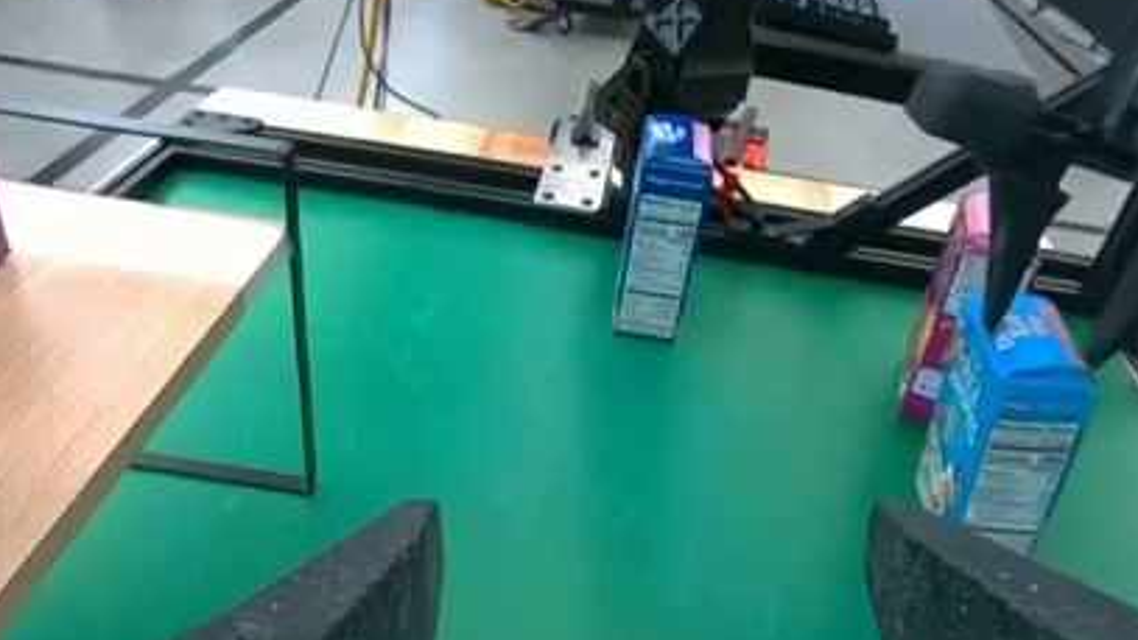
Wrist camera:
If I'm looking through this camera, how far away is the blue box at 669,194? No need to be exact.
The blue box at 669,194 has a depth from the camera of 528 mm.
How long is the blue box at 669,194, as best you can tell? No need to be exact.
The object referred to as the blue box at 669,194 is roughly 136 mm long.
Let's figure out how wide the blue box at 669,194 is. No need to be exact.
To grasp the blue box at 669,194, the gripper must open about 42 mm.
